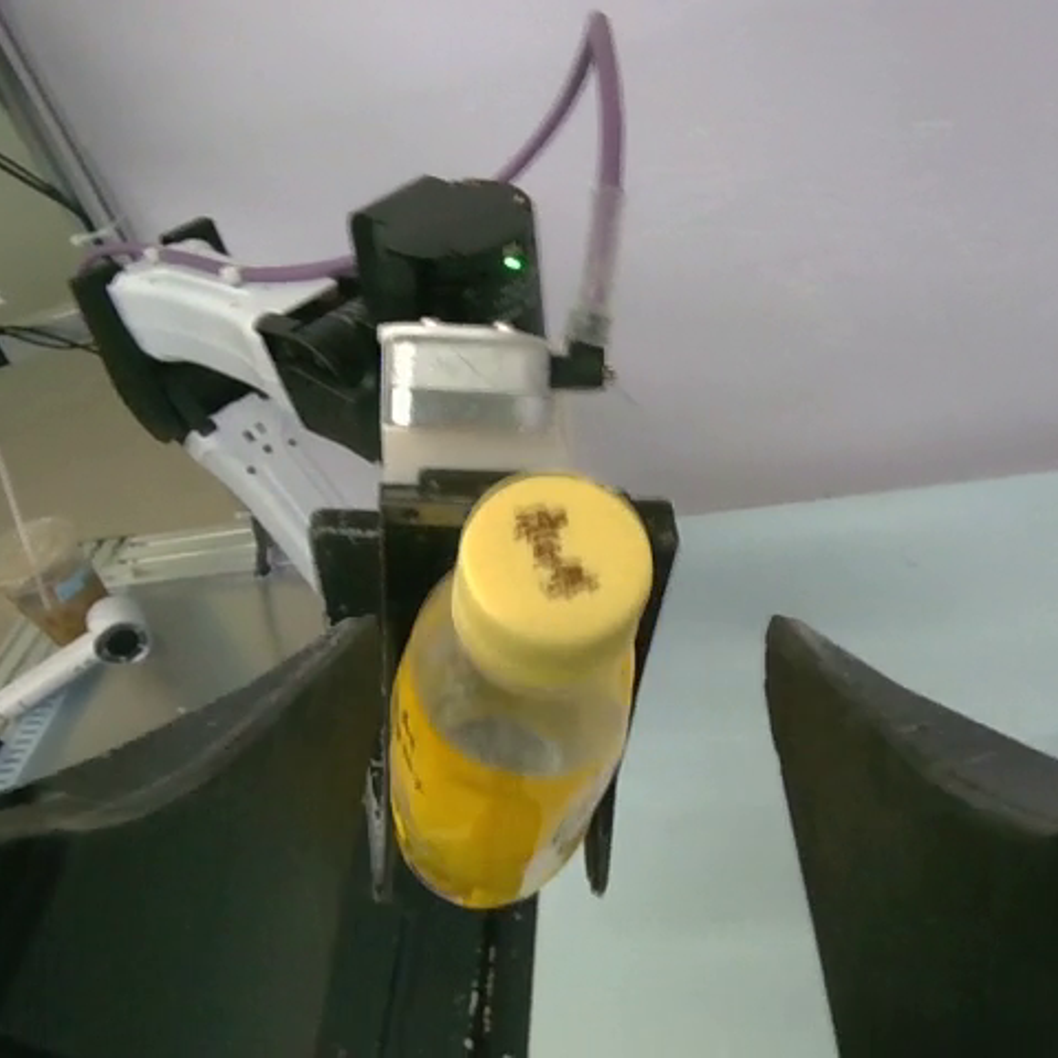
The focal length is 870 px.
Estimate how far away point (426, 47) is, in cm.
65.7
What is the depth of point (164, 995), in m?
0.071
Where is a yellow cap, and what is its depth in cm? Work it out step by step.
Location: (552, 585)
Edge pixels: (552, 474), (552, 684)
Size in pixels = 684 - 474 = 210 px
Physical size ≈ 3.3 cm
Distance from the camera = focal length × physical size / size in pixels = 870 × 3.3 / 210 = 13.7 cm
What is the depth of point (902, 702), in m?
0.102
